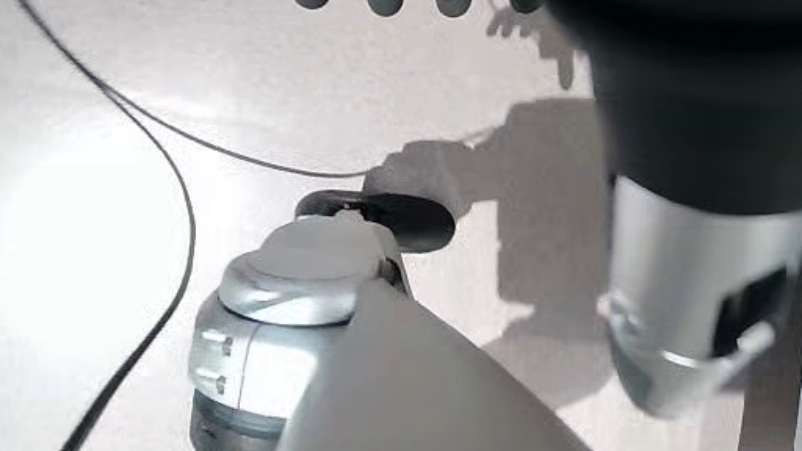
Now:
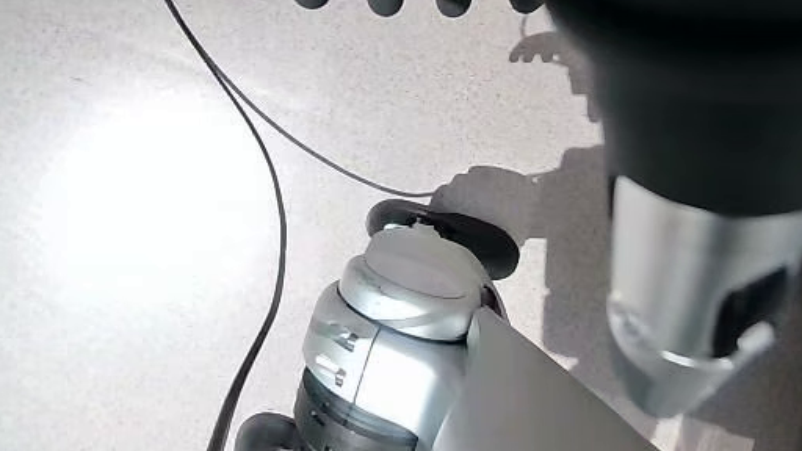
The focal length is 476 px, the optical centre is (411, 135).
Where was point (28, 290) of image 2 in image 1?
out of view
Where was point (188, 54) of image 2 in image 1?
[70, 76]
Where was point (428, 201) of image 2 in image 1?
[360, 184]
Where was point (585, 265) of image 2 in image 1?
[521, 222]
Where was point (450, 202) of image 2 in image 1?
[382, 183]
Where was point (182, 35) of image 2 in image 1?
[63, 59]
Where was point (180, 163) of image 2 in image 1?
[83, 192]
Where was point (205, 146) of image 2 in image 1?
[107, 169]
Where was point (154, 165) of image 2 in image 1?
[53, 198]
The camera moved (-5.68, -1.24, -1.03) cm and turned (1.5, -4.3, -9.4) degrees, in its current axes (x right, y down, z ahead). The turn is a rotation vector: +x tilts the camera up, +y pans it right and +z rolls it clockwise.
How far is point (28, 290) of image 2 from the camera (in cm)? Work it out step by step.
Match in image 1: out of view, so can't triangulate
Depth ≈ 56.3 cm
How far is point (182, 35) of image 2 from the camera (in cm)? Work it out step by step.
Match in image 1: (63, 59)
Lens distortion: small
Without the rotation = (63, 59) rotated by (-1.5, 4.3, 9.4) degrees = (131, 25)
Shift in x = 131 - 182 = -51 px
Pixels from centre = 131 - 411 = -280 px
Depth = (focal length × move right - pixels from centre × move ahead) / shift = (476 × (-5.68) - (-280) × (-1.03)) / (-51) = (-2703.68 - 288.4) / (-51) = -2992.08 / (-51) = 58.7 cm
